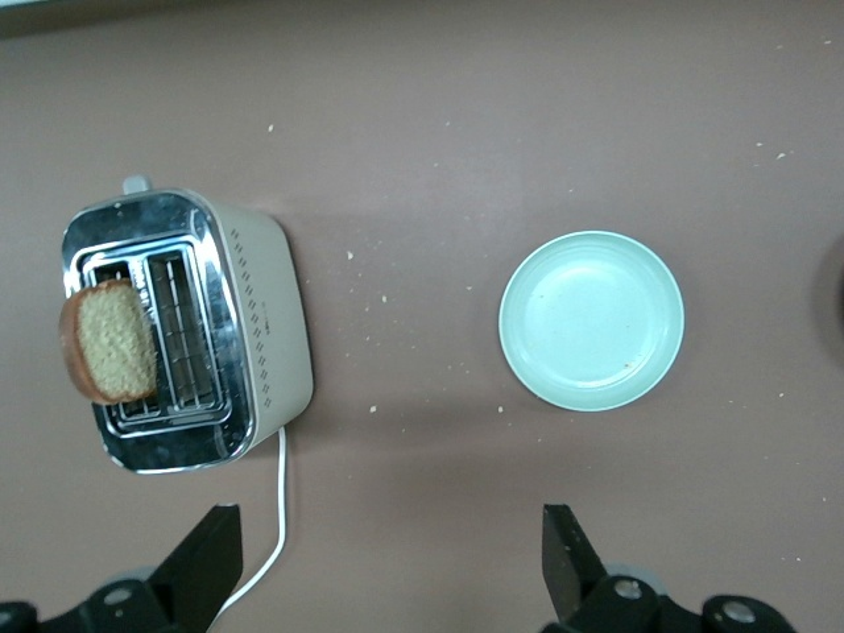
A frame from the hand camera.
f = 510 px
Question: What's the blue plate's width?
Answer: around 19.9 centimeters

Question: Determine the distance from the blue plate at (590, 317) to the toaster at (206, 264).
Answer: around 39.8 centimeters

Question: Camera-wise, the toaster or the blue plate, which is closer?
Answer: the toaster

